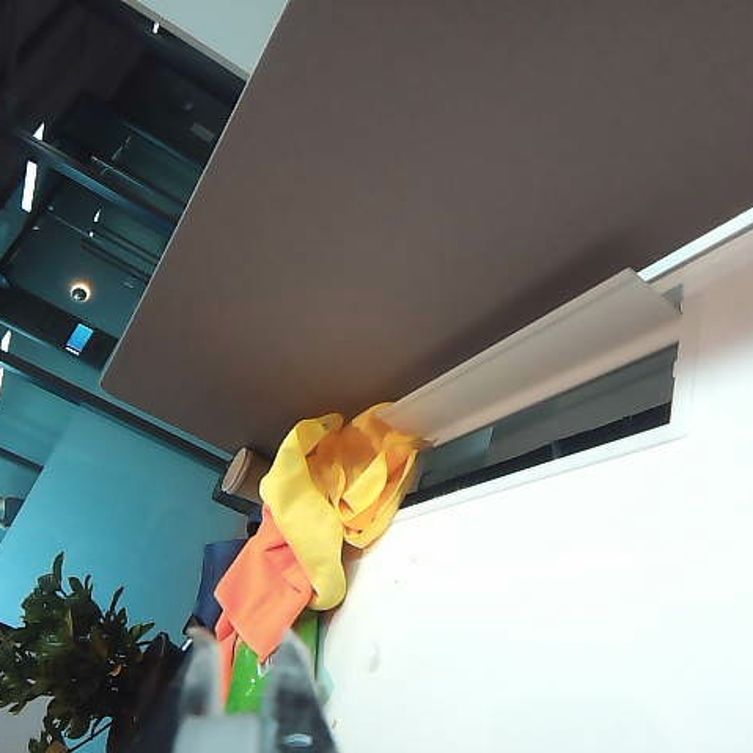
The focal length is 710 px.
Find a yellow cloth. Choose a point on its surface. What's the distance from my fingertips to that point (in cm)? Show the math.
Where the fingertips would meet: pixel (248, 653), depth ≈ 9.6 cm
Yellow cloth: pixel (335, 483), depth ≈ 80.5 cm
Ahead = object depth − fingertip depth = 80.5 − 9.6 = 70.9 cm
Right of the fingertips ≈ 3.1 cm
Down from the fingertips ≈ 8.5 cm
Straight-line distance = √(ahead² + right² + down²) = √(70.9² + 3.1² + 8.5²) = 71.5 cm
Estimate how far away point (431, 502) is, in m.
0.691
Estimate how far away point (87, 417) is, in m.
3.088
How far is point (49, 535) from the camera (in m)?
2.884
